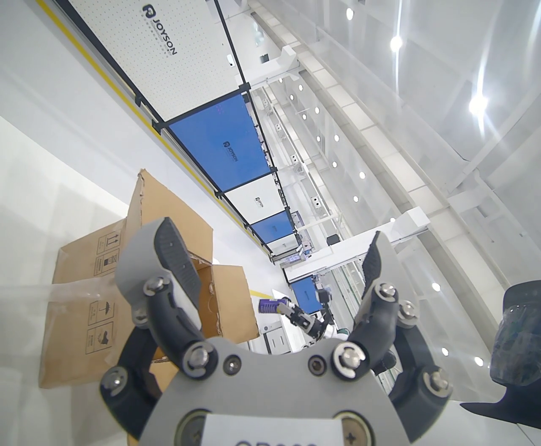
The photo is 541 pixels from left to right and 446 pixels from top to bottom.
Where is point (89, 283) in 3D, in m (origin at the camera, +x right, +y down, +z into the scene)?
(-0.279, 0.091, 0.289)

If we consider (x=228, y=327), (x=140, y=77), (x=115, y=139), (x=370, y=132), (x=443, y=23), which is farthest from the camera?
(x=370, y=132)

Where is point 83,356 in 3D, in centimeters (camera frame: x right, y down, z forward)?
(-26.2, 18.4, 25.6)

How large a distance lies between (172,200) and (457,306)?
7025mm

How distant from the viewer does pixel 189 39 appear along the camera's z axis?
1725 mm

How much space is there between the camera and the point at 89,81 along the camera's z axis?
1.47 metres

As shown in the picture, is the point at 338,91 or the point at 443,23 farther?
the point at 338,91

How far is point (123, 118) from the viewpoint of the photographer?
1.75 m

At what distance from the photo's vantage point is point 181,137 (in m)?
2.51

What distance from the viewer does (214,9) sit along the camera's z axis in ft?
5.47

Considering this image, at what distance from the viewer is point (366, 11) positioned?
4.64 metres

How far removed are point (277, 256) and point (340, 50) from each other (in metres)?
6.68

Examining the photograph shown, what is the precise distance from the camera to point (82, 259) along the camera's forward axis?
320 millimetres

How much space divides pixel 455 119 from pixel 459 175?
1236 mm

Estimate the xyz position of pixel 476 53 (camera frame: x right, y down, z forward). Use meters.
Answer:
(3.611, -3.044, 3.101)

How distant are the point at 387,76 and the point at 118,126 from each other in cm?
617.9

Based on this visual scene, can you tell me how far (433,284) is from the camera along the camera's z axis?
17.461 feet

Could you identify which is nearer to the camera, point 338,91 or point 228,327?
point 228,327

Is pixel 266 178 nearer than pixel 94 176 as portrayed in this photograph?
No

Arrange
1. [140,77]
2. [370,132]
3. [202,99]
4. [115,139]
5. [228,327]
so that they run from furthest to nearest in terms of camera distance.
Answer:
[370,132]
[202,99]
[140,77]
[115,139]
[228,327]

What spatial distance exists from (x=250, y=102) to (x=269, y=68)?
5.93 meters

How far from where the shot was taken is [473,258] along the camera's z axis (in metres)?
4.47

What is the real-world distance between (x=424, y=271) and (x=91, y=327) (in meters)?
6.97
